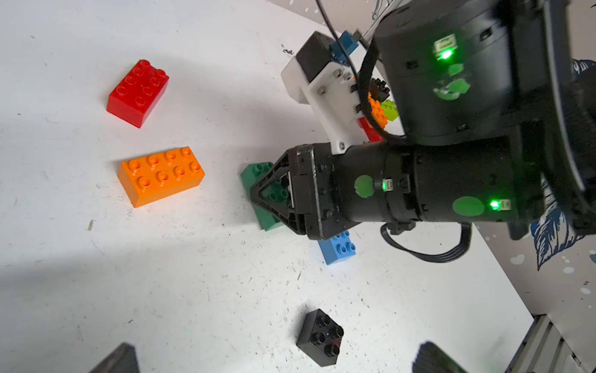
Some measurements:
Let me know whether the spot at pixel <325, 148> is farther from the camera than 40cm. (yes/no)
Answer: no
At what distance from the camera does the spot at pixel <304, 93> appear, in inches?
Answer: Depth: 9in.
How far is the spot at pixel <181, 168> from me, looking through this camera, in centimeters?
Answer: Roughly 24cm.
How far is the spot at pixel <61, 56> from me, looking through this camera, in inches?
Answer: The camera is 10in from the spot at pixel <61, 56>.
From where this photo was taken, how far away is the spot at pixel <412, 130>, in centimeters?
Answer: It's roughly 16cm from the lens.
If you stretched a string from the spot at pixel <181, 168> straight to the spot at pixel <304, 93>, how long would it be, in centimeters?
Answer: I get 12cm.
